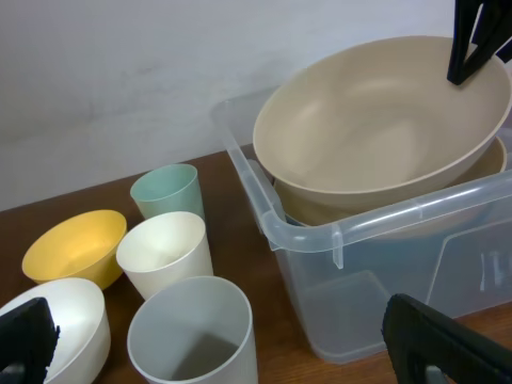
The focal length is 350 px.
For the mint cup located at (163, 186), what's the left/right correction for the gripper?
=> Left by 69 millimetres
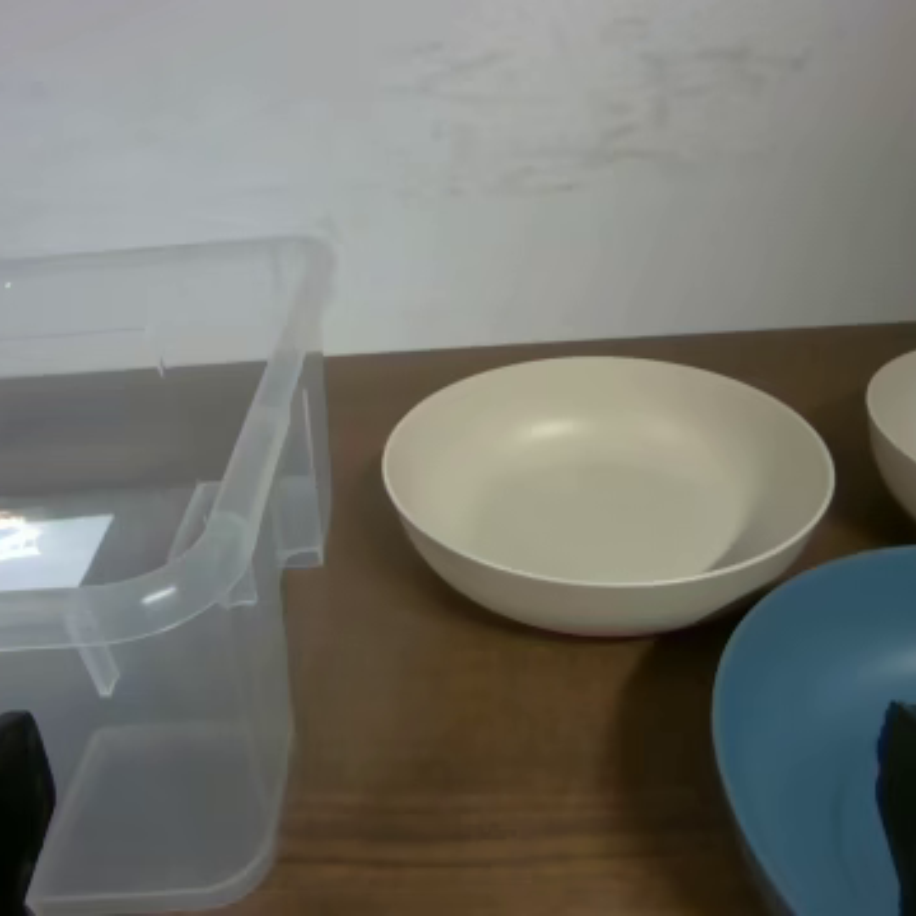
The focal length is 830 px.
For the white bowl located at (611, 484), what's the left/right correction for the gripper?
=> Right by 87 millimetres
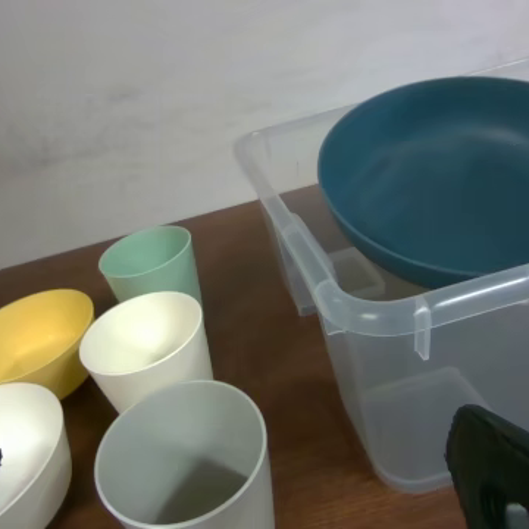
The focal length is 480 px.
For the white bowl located at (21, 406), what's the left/right correction for the gripper?
=> Left by 141 millimetres
